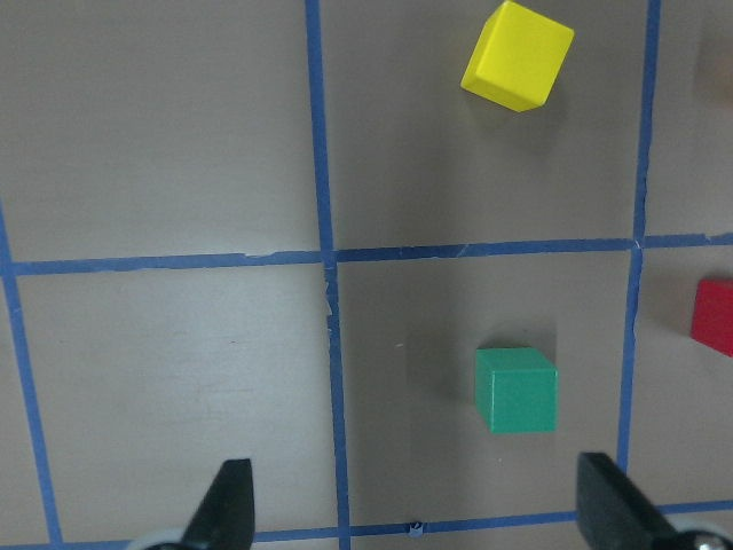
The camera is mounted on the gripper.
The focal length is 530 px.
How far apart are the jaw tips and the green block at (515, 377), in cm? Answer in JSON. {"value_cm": 23.9}
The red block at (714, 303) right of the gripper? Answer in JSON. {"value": true}
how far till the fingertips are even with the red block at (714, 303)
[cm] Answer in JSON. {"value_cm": 25.2}
